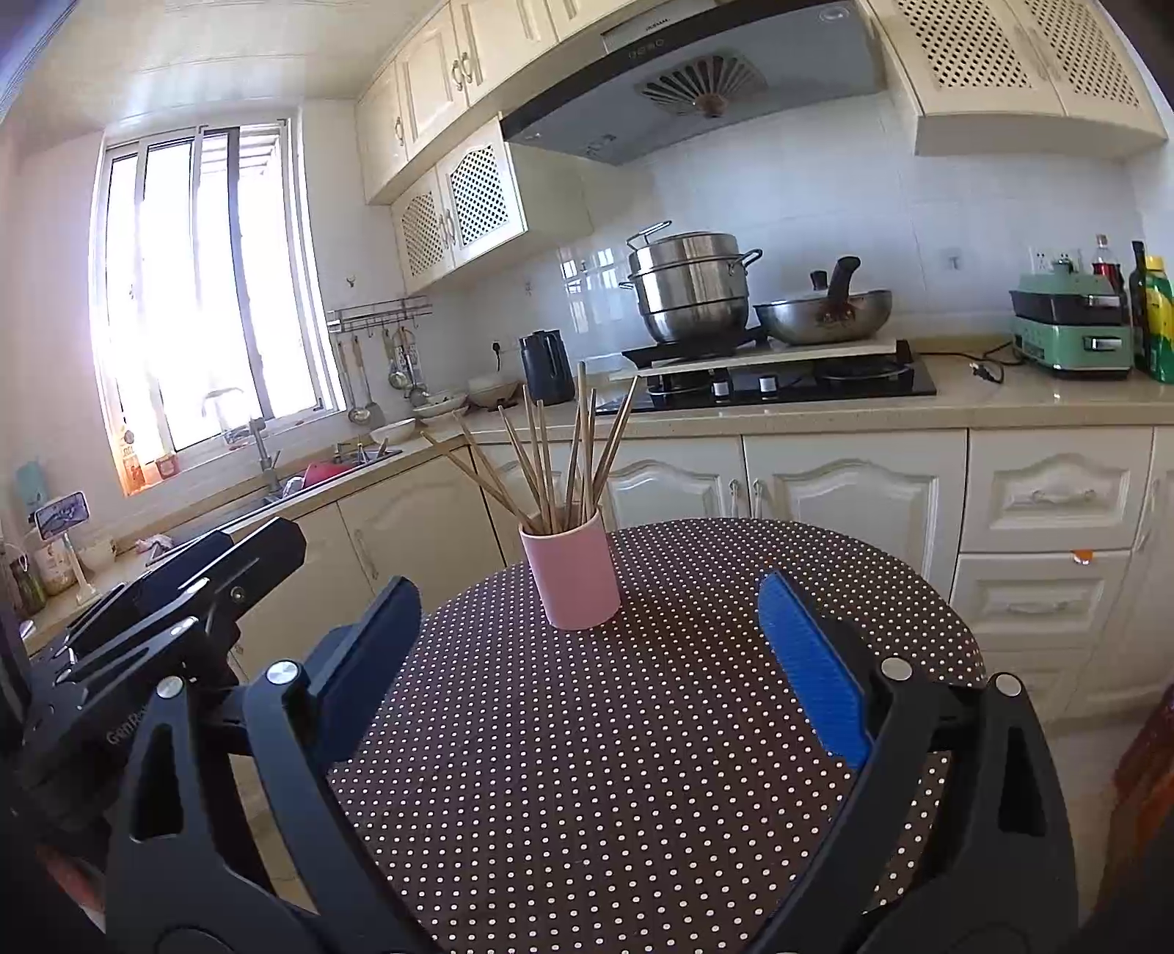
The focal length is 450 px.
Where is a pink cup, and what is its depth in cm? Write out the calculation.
Location: (572, 568)
Opposite edges: (535, 583), (612, 565)
Span in the image = √((612 - 535)² + (583 - 565)²) = 79 px
Real span ≈ 7.8 cm
Depth = focal length · real span / span in the image = 450 · 7.8 / 79 = 44.4 cm
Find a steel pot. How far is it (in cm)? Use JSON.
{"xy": [825, 316], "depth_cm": 74.4}
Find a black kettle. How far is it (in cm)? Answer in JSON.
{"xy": [544, 356], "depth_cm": 136.8}
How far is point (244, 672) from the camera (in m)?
0.74
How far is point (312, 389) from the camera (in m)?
1.51
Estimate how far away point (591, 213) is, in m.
1.44
